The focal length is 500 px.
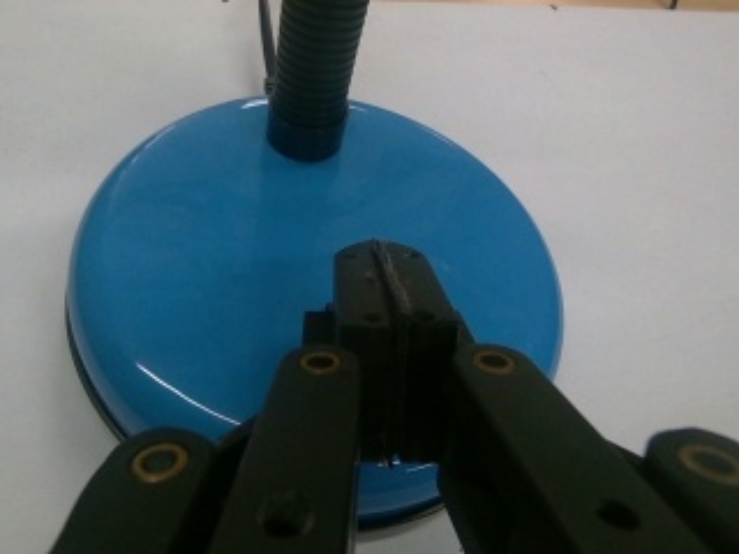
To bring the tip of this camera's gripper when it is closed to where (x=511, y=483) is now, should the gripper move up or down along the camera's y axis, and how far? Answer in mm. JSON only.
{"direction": "down", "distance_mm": 17}

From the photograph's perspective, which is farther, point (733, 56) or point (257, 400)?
point (733, 56)

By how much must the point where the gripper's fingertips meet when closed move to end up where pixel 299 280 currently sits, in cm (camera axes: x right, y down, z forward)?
(-1.8, -0.6, 1.3)

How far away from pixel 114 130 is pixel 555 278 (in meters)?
0.161

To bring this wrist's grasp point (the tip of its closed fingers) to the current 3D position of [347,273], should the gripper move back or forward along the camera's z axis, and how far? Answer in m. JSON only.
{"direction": "back", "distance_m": 0.018}

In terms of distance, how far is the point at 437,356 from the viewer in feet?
0.260

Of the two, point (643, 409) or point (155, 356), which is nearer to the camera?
point (155, 356)

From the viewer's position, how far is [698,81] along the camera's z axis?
0.300 metres

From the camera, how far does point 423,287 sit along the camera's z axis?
0.089m

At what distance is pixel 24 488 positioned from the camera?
4.11 inches

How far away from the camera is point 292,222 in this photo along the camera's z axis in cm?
13.7

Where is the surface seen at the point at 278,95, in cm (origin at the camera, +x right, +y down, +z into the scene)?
(-2.7, -5.2, 14.2)

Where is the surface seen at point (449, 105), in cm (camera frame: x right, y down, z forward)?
(3.6, -7.9, 23.3)

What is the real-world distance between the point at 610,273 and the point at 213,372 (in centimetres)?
14.8

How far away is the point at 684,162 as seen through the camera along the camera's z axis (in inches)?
9.67

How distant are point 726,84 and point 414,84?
0.635 ft

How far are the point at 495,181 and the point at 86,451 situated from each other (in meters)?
0.139

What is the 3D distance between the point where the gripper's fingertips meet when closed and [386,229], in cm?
3.6

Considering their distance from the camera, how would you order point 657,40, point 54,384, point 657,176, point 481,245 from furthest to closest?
point 657,40, point 657,176, point 481,245, point 54,384

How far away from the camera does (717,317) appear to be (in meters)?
0.188

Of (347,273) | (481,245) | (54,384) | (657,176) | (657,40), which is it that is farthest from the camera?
(657,40)

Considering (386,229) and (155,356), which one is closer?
(155,356)

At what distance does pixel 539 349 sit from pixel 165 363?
0.092 metres

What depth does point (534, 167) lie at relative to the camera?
218 mm

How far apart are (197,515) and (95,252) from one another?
0.090 meters

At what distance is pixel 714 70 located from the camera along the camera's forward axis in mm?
312

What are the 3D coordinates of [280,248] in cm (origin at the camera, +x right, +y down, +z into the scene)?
(-2.4, -0.8, 13.1)
